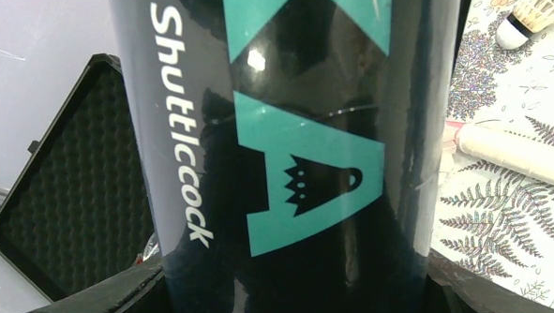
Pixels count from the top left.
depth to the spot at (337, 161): 6 centimeters
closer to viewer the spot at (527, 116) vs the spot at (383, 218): the spot at (383, 218)
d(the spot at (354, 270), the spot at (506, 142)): 28 centimeters
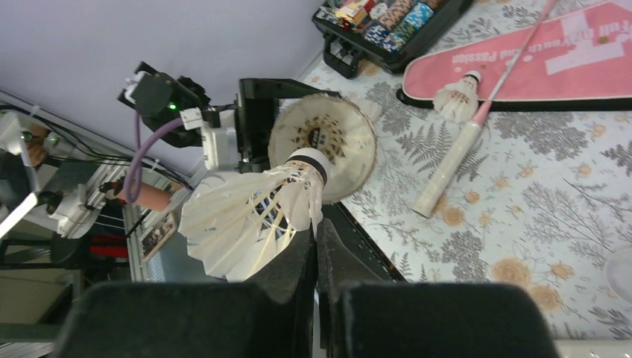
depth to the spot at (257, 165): 38 centimeters
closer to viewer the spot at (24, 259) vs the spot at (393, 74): the spot at (393, 74)
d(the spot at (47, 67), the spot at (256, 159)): 54 centimeters
